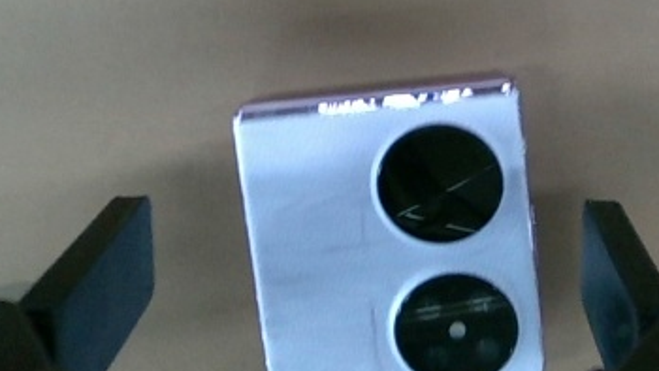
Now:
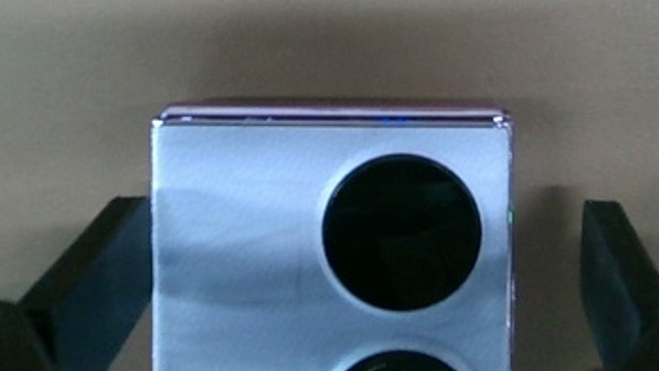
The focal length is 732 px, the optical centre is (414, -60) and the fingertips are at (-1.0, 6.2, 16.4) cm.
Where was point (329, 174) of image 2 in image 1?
[377, 145]
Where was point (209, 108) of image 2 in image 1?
[277, 102]
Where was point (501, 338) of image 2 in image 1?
[527, 256]
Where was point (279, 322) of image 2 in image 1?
[352, 263]
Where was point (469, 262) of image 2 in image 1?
[496, 200]
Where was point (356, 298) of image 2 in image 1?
[410, 237]
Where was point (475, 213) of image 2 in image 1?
[496, 164]
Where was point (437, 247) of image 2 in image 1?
[470, 192]
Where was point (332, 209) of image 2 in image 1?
[383, 171]
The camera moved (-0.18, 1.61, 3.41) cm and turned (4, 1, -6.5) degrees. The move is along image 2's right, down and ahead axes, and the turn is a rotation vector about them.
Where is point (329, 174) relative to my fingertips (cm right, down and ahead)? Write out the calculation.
Same point in image 1: (377, 145)
Lens distortion: small
Without the rotation = (377, 145) rotated by (-4, -1, 6.5) degrees = (337, 195)
Disparity in y = 195 - 174 = 21 px
Pixels from centre = 195 - (-60) = 255 px
Depth = (focal length * move down - pixels from centre * move ahead) / disparity = (732 * 1.61 - 255 * 3.41) / 21 = (1178.52 - 869.55) / 21 = 308.97 / 21 = 14.7 cm
Right of the camera = (x - centre x) * depth / focal length = (329 - 414) * 14.7 / 732 = -1.7 cm
Down from the camera = (y - centre y) * depth / focal length = (174 - (-60)) * 14.7 / 732 = 4.7 cm
From the fingertips = (right, down, depth) - fingertips = (-1.7, 4.7, 14.7) - (-1.0, 6.2, 16.4) = (-0.7, -1.5, -1.7) cm
Is that point where the fingertips would close? maybe
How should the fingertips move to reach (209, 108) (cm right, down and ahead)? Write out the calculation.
Same point in image 1: (277, 102)
Lens distortion: small
Without the rotation = (277, 102) rotated by (-4, -1, 6.5) degrees = (240, 139)
Disparity in x = 240 - 209 = 31 px
Pixels from centre = 240 - 414 = -174 px
Depth = (focal length * move right - pixels from centre * move ahead) / disparity = (732 * (-0.18) - (-174) * 3.41) / 31 = (-131.76 - (-593.34)) / 31 = 461.58 / 31 = 14.9 cm
Right of the camera = (x - centre x) * depth / focal length = (209 - 414) * 14.9 / 732 = -4.2 cm
Down from the camera = (y - centre y) * depth / focal length = (108 - (-60)) * 14.9 / 732 = 3.4 cm
From the fingertips = (right, down, depth) - fingertips = (-4.2, 3.4, 14.9) - (-1.0, 6.2, 16.4) = (-3.2, -2.8, -1.5) cm
Is that point where the fingertips would close? no
